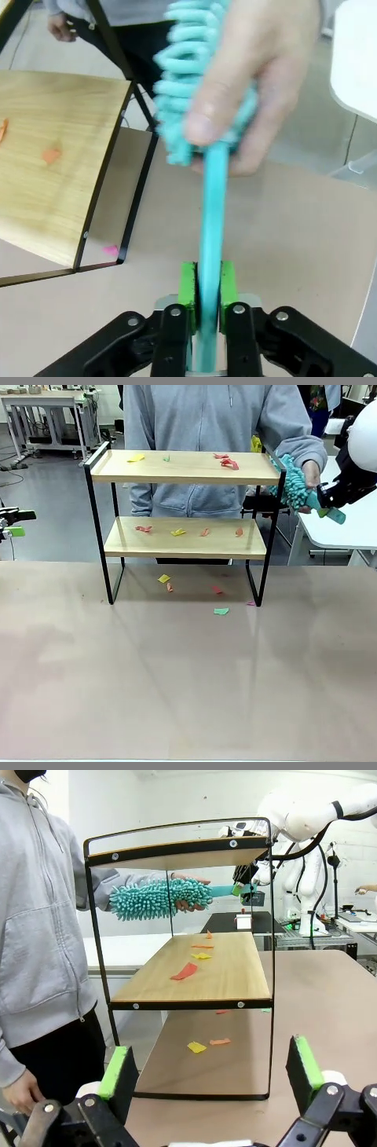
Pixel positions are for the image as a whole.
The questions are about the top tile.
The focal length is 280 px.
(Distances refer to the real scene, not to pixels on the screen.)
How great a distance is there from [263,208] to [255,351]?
34.5 centimetres

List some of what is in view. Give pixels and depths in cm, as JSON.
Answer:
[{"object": "teal fluffy duster", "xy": [214, 204], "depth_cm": 13.7}]

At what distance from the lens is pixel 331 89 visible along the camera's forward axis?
0.450m

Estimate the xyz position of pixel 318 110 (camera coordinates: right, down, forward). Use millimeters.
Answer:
(662, -402, 1308)

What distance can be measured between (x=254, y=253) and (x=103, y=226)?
0.231 meters

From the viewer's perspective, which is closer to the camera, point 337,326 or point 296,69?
point 296,69

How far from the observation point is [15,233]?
10.35 inches

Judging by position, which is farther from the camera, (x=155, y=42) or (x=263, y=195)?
(x=155, y=42)

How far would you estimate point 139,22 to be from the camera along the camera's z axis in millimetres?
474

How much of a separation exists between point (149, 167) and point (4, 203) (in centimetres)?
22.1

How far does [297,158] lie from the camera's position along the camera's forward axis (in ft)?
4.165

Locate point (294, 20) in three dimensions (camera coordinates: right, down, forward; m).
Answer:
(0.061, -0.099, 0.137)

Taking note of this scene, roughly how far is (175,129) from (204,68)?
0.037 m

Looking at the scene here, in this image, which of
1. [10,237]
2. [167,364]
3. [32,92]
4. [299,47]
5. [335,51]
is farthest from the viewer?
[335,51]

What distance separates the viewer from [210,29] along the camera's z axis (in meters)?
0.148

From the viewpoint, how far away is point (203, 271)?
5.13 inches

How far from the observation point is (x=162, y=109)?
0.157 m

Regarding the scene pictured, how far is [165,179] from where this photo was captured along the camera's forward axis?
1.395 ft
